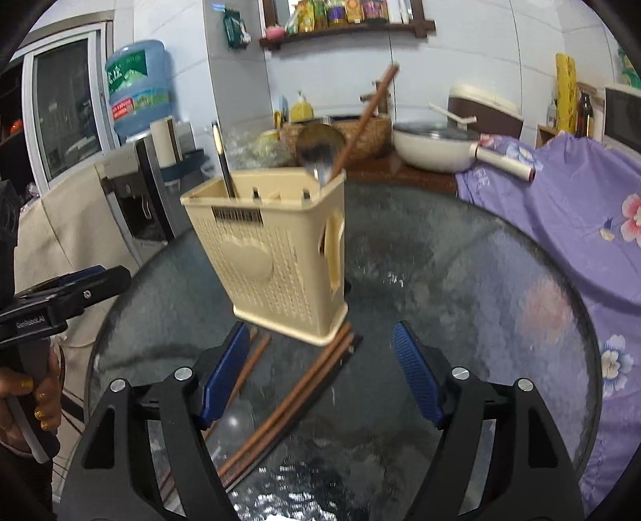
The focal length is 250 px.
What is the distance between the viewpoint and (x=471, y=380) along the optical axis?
0.213 ft

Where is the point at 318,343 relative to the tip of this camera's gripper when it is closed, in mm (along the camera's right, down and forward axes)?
(-3, 51, 116)

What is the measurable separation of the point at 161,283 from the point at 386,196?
49.6 cm

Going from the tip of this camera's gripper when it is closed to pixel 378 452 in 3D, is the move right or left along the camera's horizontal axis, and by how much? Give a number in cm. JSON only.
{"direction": "right", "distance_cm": 4.6}

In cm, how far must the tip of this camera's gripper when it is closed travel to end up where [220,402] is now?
7.0

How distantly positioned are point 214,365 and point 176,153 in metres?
0.857

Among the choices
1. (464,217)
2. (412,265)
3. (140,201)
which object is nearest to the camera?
(412,265)

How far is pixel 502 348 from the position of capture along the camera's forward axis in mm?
202

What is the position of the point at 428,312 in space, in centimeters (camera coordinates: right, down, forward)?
(12.6, 6.2, 26.3)

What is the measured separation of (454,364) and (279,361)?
17.8 cm

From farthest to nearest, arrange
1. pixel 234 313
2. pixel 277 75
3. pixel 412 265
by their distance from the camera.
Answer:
1. pixel 277 75
2. pixel 412 265
3. pixel 234 313

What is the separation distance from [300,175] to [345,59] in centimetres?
100.8

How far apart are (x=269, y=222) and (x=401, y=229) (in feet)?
1.000

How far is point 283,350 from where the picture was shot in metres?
0.246

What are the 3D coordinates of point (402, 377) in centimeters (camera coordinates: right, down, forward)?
(7.7, 11.2, 20.5)

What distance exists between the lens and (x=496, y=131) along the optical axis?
1.985 feet

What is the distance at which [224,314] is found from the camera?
0.297 meters

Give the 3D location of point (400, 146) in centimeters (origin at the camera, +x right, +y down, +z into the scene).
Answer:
(23.9, -33.4, 65.5)

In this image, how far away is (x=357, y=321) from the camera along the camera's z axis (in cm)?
26.8

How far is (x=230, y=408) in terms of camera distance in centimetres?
19.3

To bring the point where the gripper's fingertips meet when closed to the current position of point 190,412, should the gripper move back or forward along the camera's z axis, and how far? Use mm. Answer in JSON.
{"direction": "back", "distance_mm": 74}

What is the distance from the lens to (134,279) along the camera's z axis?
1.264 feet

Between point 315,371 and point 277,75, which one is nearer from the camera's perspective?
point 315,371

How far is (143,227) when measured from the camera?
2.967 feet

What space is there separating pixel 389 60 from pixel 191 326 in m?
1.143

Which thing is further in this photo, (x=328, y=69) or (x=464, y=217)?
(x=328, y=69)
